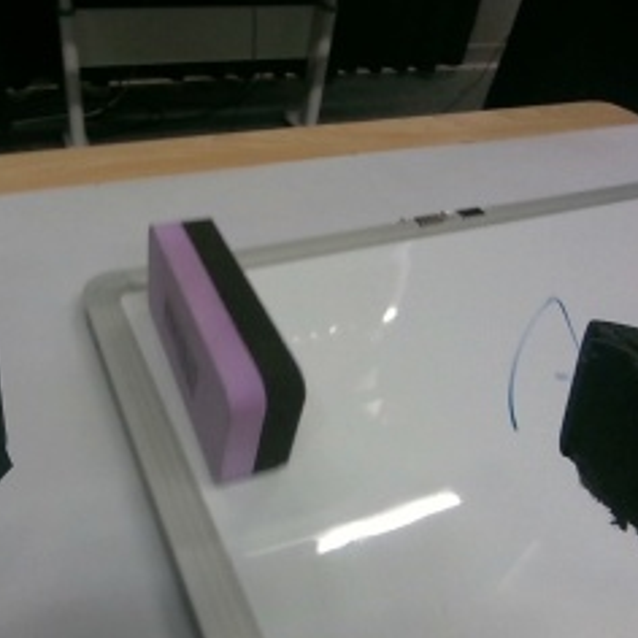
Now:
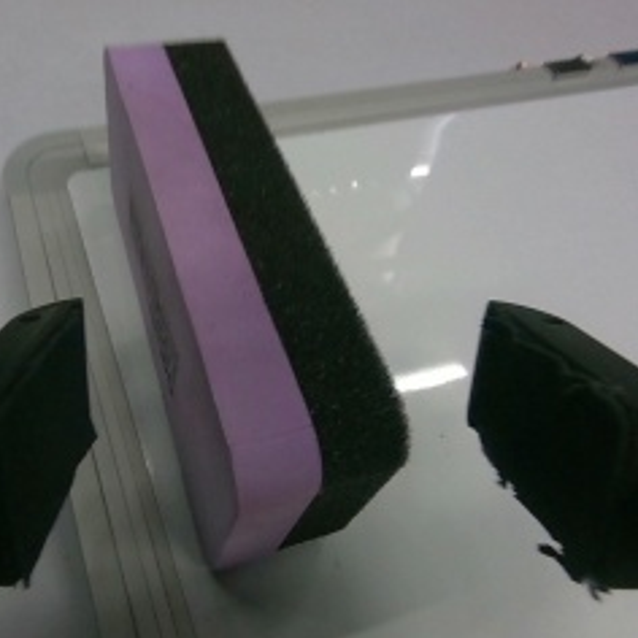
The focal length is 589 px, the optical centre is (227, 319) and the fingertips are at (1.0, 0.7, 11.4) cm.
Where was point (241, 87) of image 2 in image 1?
[223, 243]
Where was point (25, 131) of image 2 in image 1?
[89, 272]
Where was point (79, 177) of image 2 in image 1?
[127, 296]
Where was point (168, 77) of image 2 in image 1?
[185, 238]
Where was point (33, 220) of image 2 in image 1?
[103, 321]
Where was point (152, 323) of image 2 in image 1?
[181, 367]
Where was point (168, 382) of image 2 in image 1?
[191, 392]
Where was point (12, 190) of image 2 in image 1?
[88, 304]
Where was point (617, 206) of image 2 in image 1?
[460, 299]
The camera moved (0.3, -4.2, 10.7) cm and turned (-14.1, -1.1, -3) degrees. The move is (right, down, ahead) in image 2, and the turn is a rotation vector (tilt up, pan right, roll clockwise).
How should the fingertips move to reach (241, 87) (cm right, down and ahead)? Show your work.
Match in image 1: (223, 243)
Lens distortion: small
Without the rotation = (223, 243) rotated by (14.1, 1.1, 3) degrees = (243, 88)
Shift in x = 243 - 241 = 2 px, too small to triangulate
Depth by eye ≈ 12.7 cm
Right of the camera = (x - centre x) × depth / focal length = (241 - 227) × 12.7 / 589 = 0.3 cm
Down from the camera = (y - centre y) × depth / focal length = (87 - 319) × 12.7 / 589 = -5.0 cm
Offset = (right, down, depth) - fingertips = (0.3, -5.0, 12.7) - (1.0, 0.7, 11.4) = (-0.7, -5.7, 1.3) cm
Would closing now pinch that exact spot? no
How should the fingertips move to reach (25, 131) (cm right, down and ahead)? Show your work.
Match in image 1: (89, 272)
Lens distortion: small
Without the rotation = (89, 272) rotated by (14.1, 1.1, 3) degrees = (101, 113)
Shift in x = 101 - 25 = 76 px
Pixels from centre = 101 - 227 = -126 px
Depth = (focal length × move right - pixels from centre × move ahead) / shift = (589 × 0.3 - (-126) × 10.7) / 76 = (176.7 - (-1348.2)) / 76 = 1524.9 / 76 = 20.1 cm
Right of the camera = (x - centre x) × depth / focal length = (25 - 227) × 20.1 / 589 = -6.9 cm
Down from the camera = (y - centre y) × depth / focal length = (131 - 319) × 20.1 / 589 = -6.4 cm
Offset = (right, down, depth) - fingertips = (-6.9, -6.4, 20.1) - (1.0, 0.7, 11.4) = (-7.9, -7.1, 8.7) cm
Would closing now pinch that exact spot? no
